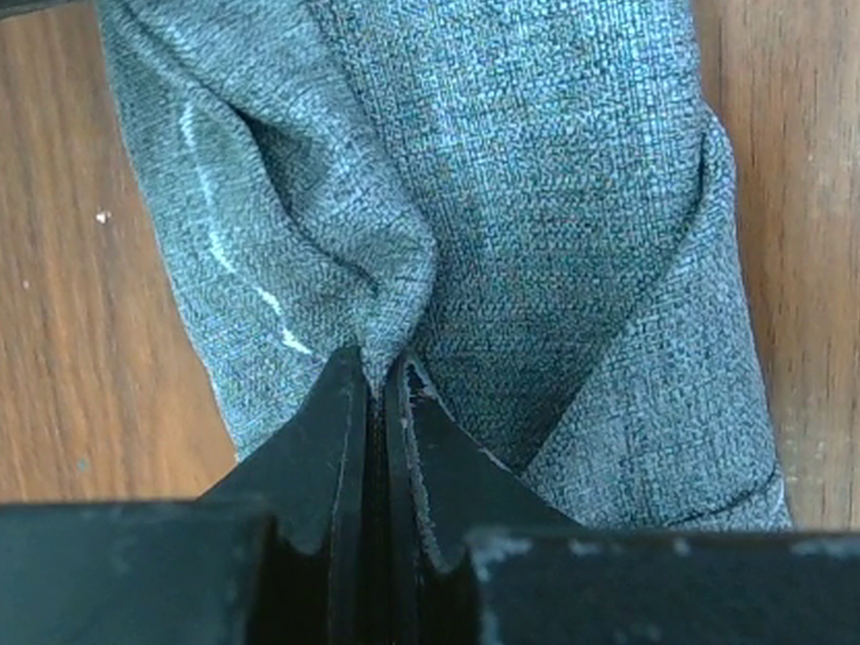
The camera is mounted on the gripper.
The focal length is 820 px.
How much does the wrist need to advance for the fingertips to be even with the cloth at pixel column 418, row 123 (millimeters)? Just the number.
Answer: 22
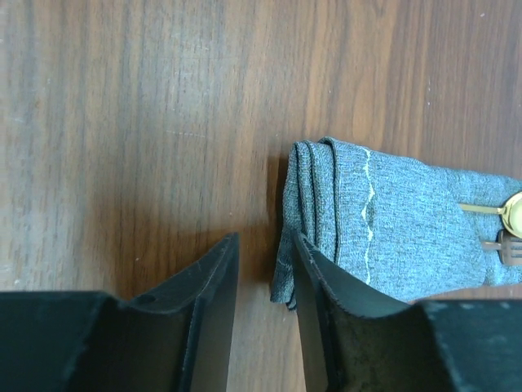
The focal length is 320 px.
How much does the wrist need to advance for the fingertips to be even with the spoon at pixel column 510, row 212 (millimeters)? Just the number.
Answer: 59
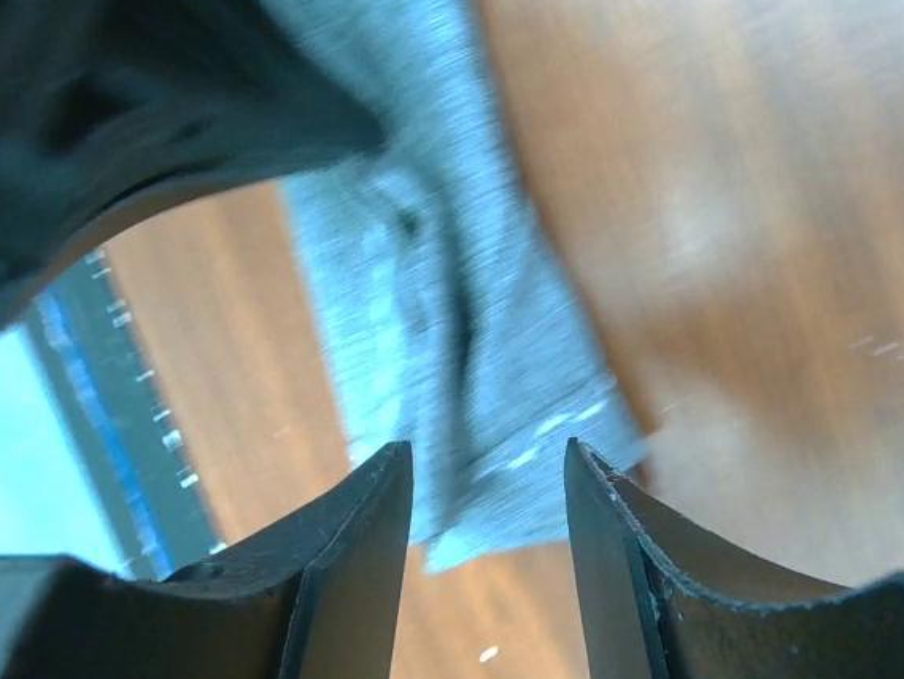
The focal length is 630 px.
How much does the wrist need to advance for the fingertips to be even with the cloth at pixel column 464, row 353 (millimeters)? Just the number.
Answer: 46
